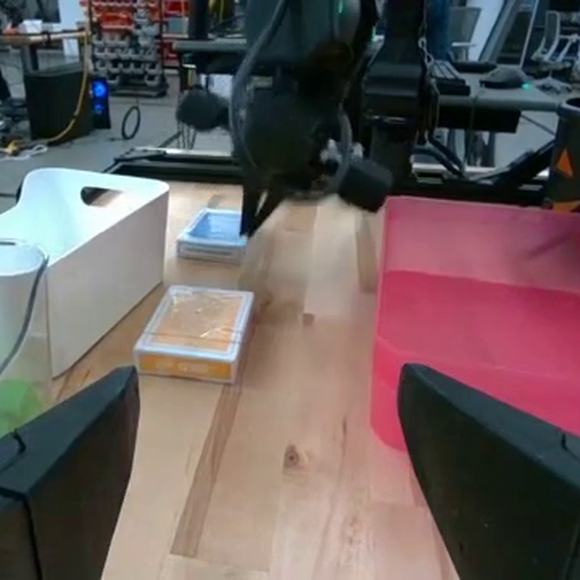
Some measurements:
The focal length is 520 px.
Which side should I shove the orange flat box at pixel (195, 329) from, right or left, so it slides out of the frame across the closer side edge?
Right.

Suppose two copies of the orange flat box at pixel (195, 329) slid sideways at the same speed in opposite directions. Which way, left or right, is the one that exits the photo last going?
Right.

